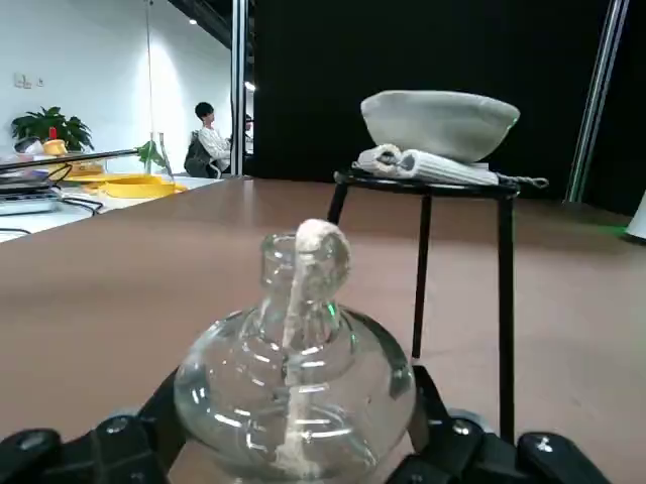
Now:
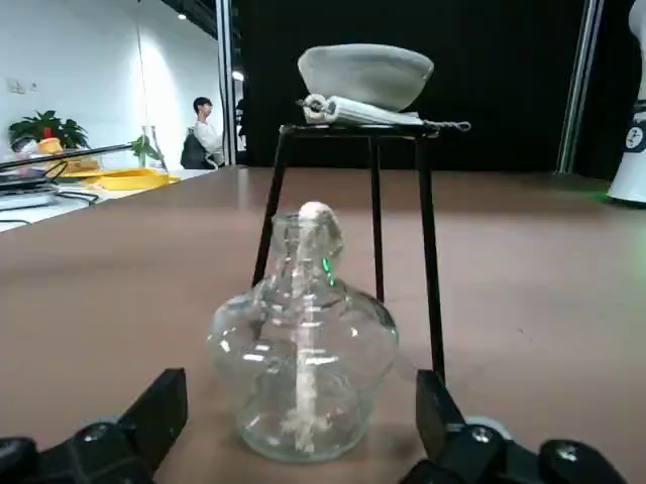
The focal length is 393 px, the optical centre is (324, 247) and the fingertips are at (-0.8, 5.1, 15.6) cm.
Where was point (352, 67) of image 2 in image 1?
[433, 116]
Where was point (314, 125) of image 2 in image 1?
[380, 179]
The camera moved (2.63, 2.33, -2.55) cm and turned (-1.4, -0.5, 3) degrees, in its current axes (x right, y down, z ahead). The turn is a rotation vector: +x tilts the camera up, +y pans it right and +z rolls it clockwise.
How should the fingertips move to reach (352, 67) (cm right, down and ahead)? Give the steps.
In image 1: (433, 116)
Lens distortion: small
With the camera's turn undone = (433, 116) rotated by (1.4, 0.5, -3) degrees = (430, 99)
Parallax in x = 430 − 352 = 78 px
Pixels from centre = 430 − 324 = 106 px
Depth = (focal length × move right − pixels from centre × move ahead) ÷ parallax = (393 × 2.63 − 106 × (-2.55)) ÷ 78 = (1033.59 − (-270.3)) ÷ 78 = 1303.89 ÷ 78 = 16.7 cm
Right of the camera = (x − centre x) × depth ÷ focal length = (352 − 324) × 16.7 ÷ 393 = 1.2 cm
Down from the camera = (y − centre y) × depth ÷ focal length = (67 − 247) × 16.7 ÷ 393 = -7.6 cm
Offset = (right, down, depth) − fingertips = (1.2, -7.6, 16.7) − (-0.8, 5.1, 15.6) = (2.0, -12.7, 1.1) cm
Between the fingers? no
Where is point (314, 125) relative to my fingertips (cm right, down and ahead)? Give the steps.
In image 1: (380, 179)
Lens distortion: small
With the camera's turn undone = (380, 179) rotated by (1.4, 0.5, -3) degrees = (380, 166)
Parallax in x = 380 − 314 = 66 px
Pixels from centre = 380 − 324 = 56 px
Depth = (focal length × move right − pixels from centre × move ahead) ÷ parallax = (393 × 2.63 − 56 × (-2.55)) ÷ 66 = (1033.59 − (-142.8)) ÷ 66 = 1176.39 ÷ 66 = 17.8 cm
Right of the camera = (x − centre x) × depth ÷ focal length = (314 − 324) × 17.8 ÷ 393 = -0.5 cm
Down from the camera = (y − centre y) × depth ÷ focal length = (125 − 247) × 17.8 ÷ 393 = -5.5 cm
Offset = (right, down, depth) − fingertips = (-0.5, -5.5, 17.8) − (-0.8, 5.1, 15.6) = (0.3, -10.6, 2.2) cm
Between the fingers? no
